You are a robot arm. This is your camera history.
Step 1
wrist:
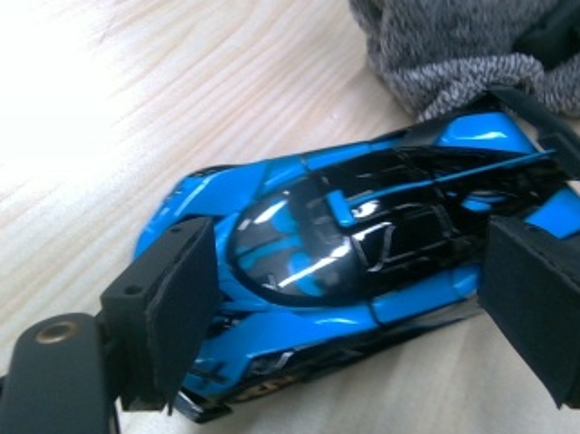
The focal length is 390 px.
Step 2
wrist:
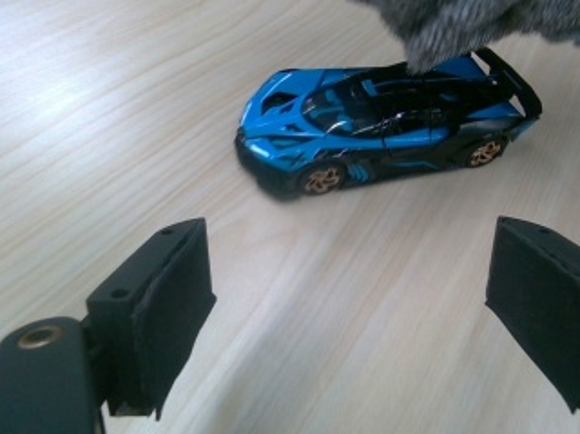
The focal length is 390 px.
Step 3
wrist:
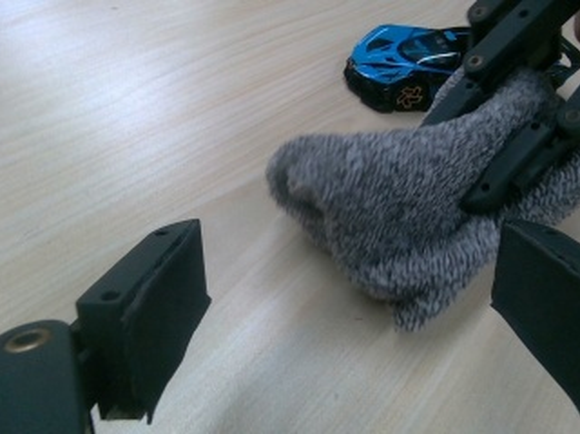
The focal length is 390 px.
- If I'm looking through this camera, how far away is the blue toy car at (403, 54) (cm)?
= 24.6
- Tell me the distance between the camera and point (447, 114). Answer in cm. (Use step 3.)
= 15.5
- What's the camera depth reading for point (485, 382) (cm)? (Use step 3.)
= 14.3
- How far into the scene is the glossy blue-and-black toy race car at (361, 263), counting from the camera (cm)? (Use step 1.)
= 10.1
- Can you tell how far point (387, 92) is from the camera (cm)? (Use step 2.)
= 18.8
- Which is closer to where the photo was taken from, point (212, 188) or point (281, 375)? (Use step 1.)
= point (281, 375)
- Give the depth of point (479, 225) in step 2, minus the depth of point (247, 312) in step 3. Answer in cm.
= 2.7
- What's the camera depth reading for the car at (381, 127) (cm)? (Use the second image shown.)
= 18.1
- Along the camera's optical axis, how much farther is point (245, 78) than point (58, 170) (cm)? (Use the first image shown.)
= 3.3
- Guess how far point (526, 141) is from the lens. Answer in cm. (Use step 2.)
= 22.2
